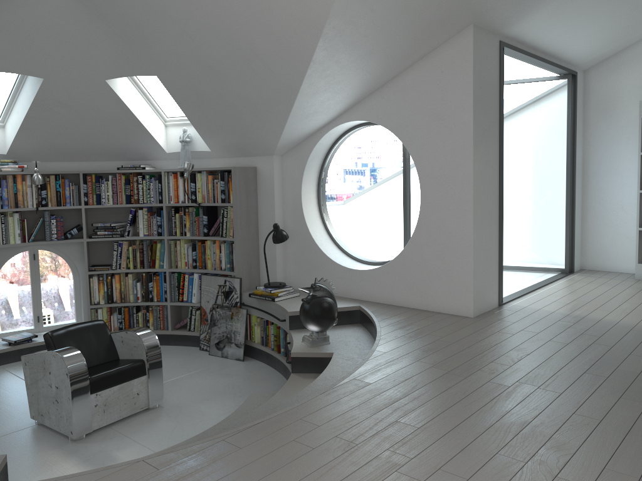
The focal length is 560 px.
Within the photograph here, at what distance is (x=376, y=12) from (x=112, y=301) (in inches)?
177

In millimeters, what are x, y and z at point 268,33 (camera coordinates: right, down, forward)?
(-393, -1414, 4126)

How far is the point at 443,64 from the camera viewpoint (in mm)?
4749

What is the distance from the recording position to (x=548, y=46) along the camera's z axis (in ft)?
18.4

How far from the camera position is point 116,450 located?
3977 mm

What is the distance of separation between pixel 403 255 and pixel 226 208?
6.85ft

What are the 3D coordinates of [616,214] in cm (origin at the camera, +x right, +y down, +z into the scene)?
(356, -11, 670)

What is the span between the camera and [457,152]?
472cm

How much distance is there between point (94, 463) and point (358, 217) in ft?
73.2

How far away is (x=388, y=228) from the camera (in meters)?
25.3

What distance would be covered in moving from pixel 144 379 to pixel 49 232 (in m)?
2.50

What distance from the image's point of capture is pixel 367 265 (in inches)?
225

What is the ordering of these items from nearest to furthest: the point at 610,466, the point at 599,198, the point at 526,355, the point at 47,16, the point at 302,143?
1. the point at 610,466
2. the point at 526,355
3. the point at 47,16
4. the point at 302,143
5. the point at 599,198

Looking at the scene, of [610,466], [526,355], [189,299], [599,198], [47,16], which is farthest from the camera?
[599,198]

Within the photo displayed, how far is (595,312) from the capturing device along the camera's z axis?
15.9 ft

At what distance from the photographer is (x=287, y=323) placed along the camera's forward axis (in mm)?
5170

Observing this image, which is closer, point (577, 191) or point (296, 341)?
point (296, 341)

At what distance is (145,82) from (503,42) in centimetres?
1638

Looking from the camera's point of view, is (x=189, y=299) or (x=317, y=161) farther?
(x=189, y=299)

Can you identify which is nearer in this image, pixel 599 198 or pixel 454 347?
pixel 454 347

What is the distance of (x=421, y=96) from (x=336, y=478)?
352 cm

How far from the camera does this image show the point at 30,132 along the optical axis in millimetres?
5885

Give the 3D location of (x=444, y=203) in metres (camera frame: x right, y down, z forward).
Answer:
(1.08, -0.17, 4.84)
